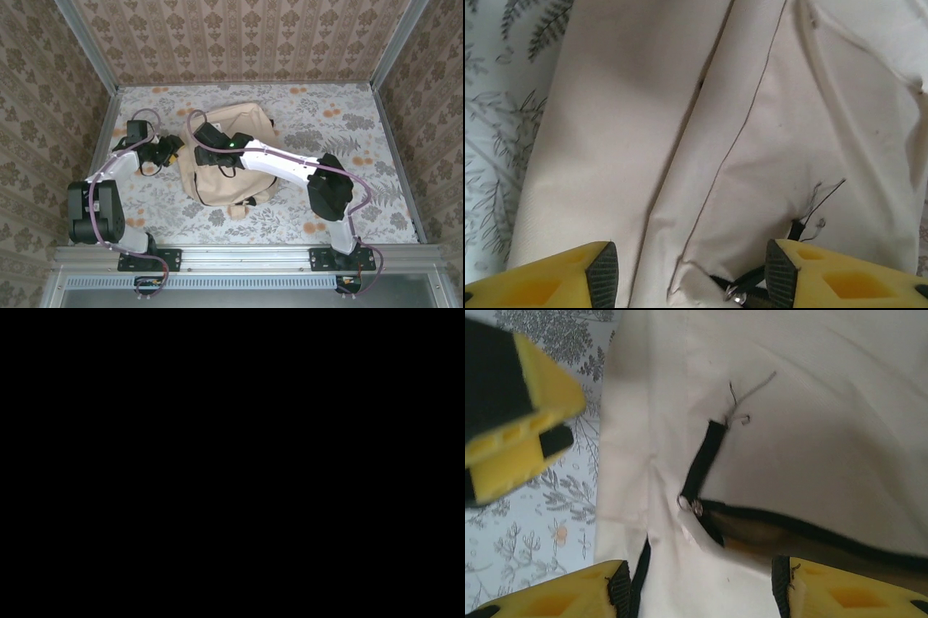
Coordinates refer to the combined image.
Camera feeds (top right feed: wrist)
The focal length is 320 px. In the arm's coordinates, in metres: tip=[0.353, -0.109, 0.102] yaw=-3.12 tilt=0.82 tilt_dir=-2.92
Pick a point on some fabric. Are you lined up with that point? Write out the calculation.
Fabric: pixel (691, 289)
Where the gripper would land if lowered straight down: (593, 194)
Offset right in the picture ≈ 0.040 m
Offset up in the picture ≈ -0.063 m
Picture right, in the arm's axes = (cos(yaw), sin(yaw)) = (cos(-3.12), sin(-3.12)) = (-1.000, -0.022)
Picture up, in the arm's axes = (-sin(yaw), cos(yaw)) = (0.022, -1.000)
Move = offset right × picture right + offset up × picture up = 0.040 × (-1.000, -0.022) + (-0.063) × (0.022, -1.000) = (-0.041, 0.062) m
Goal = tip + move = (0.353, -0.109) + (-0.041, 0.062) = (0.312, -0.047) m
Length of the move = √((-0.041)² + 0.062²) = 0.074 m
Lined up (within 0.02 m)? 0.074 ≥ 0.02, so no
